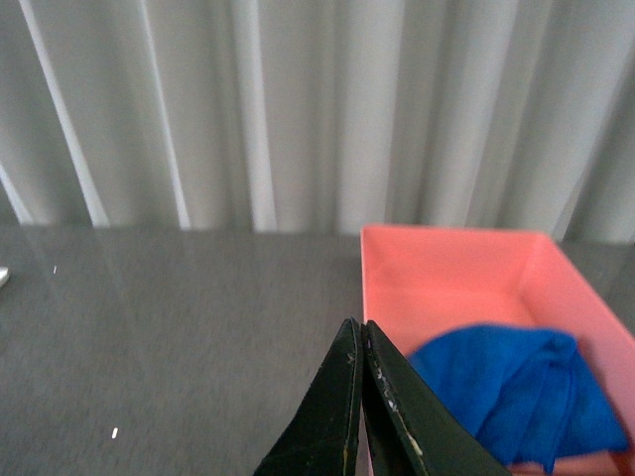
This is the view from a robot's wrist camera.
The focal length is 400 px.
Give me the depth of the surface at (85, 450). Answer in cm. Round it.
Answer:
37 cm
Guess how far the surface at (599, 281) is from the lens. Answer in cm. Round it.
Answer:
62 cm
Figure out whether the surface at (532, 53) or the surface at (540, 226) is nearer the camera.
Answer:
the surface at (532, 53)
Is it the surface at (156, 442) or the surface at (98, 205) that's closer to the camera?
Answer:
the surface at (156, 442)
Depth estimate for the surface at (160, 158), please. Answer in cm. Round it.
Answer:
70 cm
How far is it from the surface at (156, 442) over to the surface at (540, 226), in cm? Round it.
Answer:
66 cm
